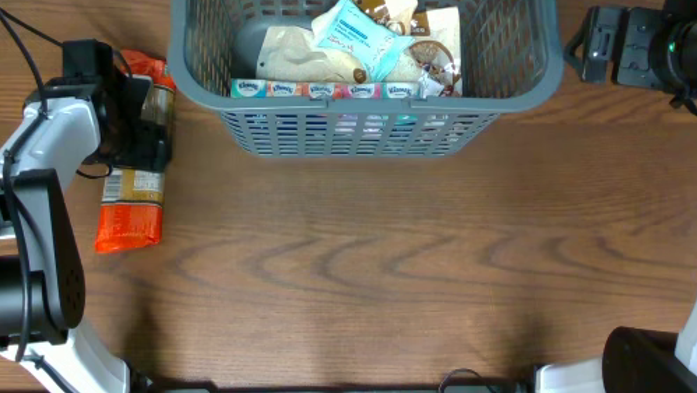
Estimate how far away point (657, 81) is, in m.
0.54
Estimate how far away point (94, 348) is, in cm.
61.6
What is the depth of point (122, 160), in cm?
84.2
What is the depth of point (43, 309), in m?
0.47
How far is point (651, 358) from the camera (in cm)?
43.6
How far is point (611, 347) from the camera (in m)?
0.50
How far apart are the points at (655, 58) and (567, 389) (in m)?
0.32
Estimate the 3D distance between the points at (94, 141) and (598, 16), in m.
0.49
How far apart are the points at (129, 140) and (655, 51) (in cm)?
59.5
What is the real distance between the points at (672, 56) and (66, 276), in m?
0.50
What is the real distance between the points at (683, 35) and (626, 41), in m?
0.06
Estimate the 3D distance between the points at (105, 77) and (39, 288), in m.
0.35
